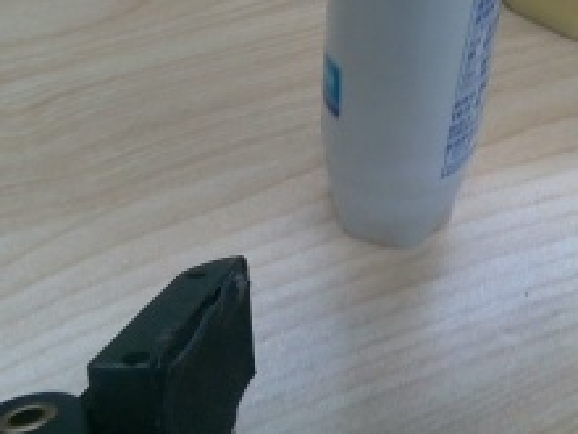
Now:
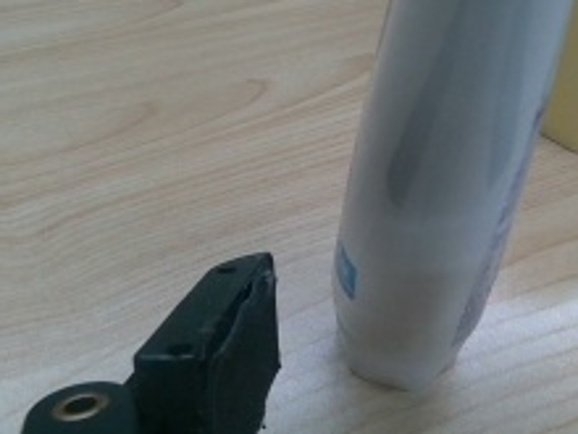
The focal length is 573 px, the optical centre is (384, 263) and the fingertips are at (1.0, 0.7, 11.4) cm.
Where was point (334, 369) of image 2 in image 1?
[326, 228]
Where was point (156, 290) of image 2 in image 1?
[147, 159]
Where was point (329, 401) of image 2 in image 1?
[320, 257]
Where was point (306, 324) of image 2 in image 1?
[294, 192]
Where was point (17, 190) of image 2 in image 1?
[8, 70]
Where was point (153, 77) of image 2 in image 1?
out of view
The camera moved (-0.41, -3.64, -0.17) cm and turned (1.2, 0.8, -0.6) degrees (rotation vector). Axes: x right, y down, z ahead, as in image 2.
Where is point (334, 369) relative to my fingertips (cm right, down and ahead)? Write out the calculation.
Same point in image 1: (326, 228)
Lens distortion: small
Without the rotation = (326, 228) rotated by (-1.2, -0.8, 0.6) degrees = (318, 239)
Parallax in y = 239 − 369 = -130 px
Pixels from centre = 239 − 263 = -24 px
Depth = (focal length × move down − pixels from centre × move ahead) ÷ parallax = (573 × (-3.64) − (-24) × (-0.17)) ÷ (-130) = (-2085.72 − 4.08) ÷ (-130) = -2089.8 ÷ (-130) = 16.1 cm
Right of the camera = (x − centre x) × depth ÷ focal length = (334 − 384) × 16.1 ÷ 573 = -1.4 cm
Down from the camera = (y − centre y) × depth ÷ focal length = (369 − 263) × 16.1 ÷ 573 = 3.0 cm
From the fingertips = (right, down, depth) − fingertips = (-1.4, 3.0, 16.1) − (1.0, 0.7, 11.4) = (-2.4, 2.3, 4.7) cm
Between the fingers? no
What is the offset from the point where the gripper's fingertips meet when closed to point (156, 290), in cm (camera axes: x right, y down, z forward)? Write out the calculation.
Same point in image 1: (147, 159)
Lens distortion: small
Without the rotation = (147, 159) rotated by (-1.2, -0.8, 0.6) degrees = (140, 168)
Parallax in y = 168 − 290 = -122 px
Pixels from centre = 168 − 263 = -95 px
Depth = (focal length × move down − pixels from centre × move ahead) ÷ parallax = (573 × (-3.64) − (-95) × (-0.17)) ÷ (-122) = (-2085.72 − 16.15) ÷ (-122) = -2101.87 ÷ (-122) = 17.2 cm
Right of the camera = (x − centre x) × depth ÷ focal length = (156 − 384) × 17.2 ÷ 573 = -6.8 cm
Down from the camera = (y − centre y) × depth ÷ focal length = (290 − 263) × 17.2 ÷ 573 = 0.8 cm
From the fingertips = (right, down, depth) − fingertips = (-6.8, 0.8, 17.2) − (1.0, 0.7, 11.4) = (-7.8, 0.1, 5.8) cm
Between the fingers? no
